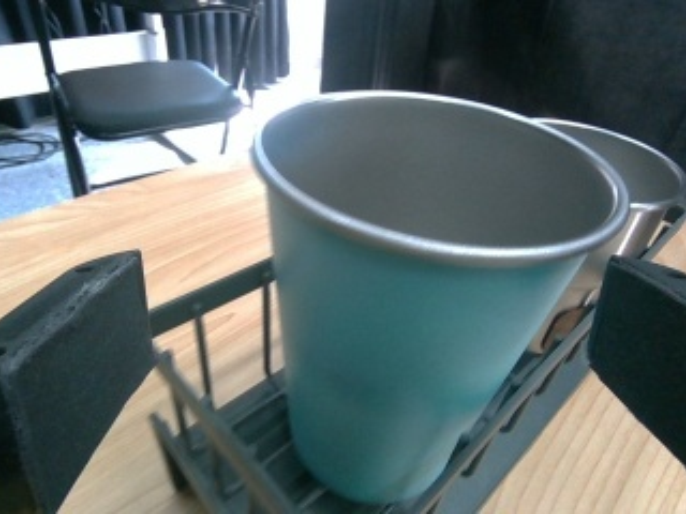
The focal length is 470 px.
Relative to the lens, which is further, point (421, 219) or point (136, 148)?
point (136, 148)

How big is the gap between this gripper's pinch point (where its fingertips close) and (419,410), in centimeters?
3.2

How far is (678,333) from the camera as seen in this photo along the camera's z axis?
72mm

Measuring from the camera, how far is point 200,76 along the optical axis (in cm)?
113.9

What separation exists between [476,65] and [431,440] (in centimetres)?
148.1

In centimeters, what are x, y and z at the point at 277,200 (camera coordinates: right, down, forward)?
(-1.4, -1.2, 9.8)

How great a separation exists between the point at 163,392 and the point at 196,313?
0.355 ft

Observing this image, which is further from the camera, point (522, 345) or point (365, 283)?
point (522, 345)

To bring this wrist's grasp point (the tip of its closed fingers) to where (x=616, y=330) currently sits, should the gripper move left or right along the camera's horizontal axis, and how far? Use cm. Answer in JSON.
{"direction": "right", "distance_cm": 4.2}

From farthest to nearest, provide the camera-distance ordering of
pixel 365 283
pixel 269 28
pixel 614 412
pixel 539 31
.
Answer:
pixel 269 28 > pixel 539 31 > pixel 614 412 > pixel 365 283

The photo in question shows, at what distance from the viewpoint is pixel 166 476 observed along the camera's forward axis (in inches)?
7.86

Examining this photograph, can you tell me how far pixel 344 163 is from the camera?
15.4 centimetres

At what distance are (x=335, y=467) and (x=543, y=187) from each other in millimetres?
106

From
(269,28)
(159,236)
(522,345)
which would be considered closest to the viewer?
(522,345)

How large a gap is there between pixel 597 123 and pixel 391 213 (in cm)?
126.4

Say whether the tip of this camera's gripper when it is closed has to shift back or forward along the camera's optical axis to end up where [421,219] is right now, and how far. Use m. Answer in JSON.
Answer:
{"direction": "forward", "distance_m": 0.054}

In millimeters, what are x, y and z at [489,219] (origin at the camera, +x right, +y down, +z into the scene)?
(48, -12, 156)

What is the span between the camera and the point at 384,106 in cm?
15.2

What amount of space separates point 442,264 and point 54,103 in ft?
3.553

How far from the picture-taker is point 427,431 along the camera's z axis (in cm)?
12.2

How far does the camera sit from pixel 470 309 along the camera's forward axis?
0.296ft

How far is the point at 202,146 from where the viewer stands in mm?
1826

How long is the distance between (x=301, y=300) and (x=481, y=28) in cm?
147.5

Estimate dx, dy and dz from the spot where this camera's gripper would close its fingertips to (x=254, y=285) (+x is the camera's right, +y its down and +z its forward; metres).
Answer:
(-0.037, 0.003, 0.049)

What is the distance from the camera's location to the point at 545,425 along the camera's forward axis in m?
0.235

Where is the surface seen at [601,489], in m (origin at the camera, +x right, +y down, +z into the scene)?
(0.118, 0.106, 0.215)

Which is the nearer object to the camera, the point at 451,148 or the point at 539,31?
the point at 451,148
